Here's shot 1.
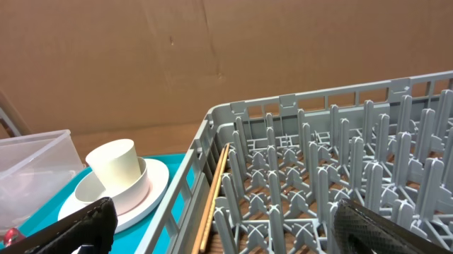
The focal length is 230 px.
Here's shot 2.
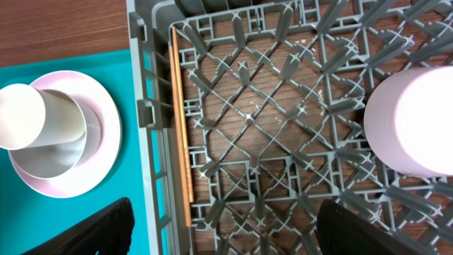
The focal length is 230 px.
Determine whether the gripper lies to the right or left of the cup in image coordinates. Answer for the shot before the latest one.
right
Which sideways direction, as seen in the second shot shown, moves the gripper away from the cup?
right
